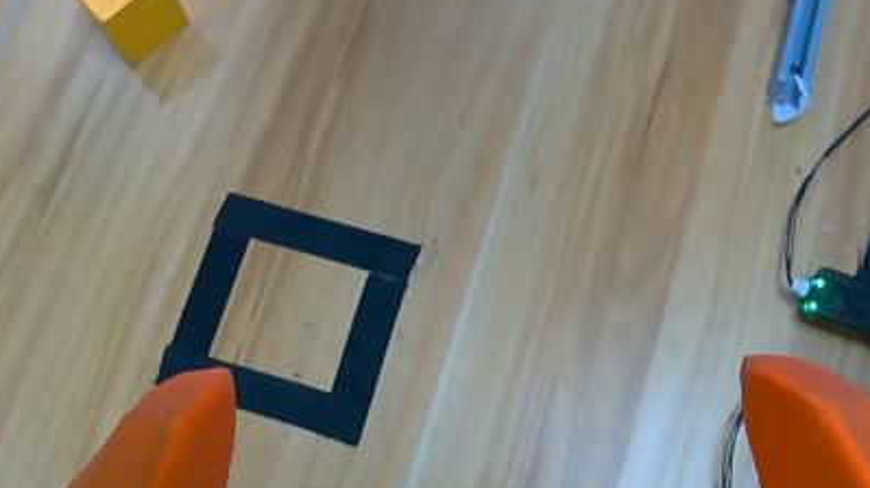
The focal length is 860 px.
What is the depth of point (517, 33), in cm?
44.1
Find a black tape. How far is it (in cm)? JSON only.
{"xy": [334, 415], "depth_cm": 40.0}
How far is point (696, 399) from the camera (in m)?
0.391
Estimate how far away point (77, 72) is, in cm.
45.2
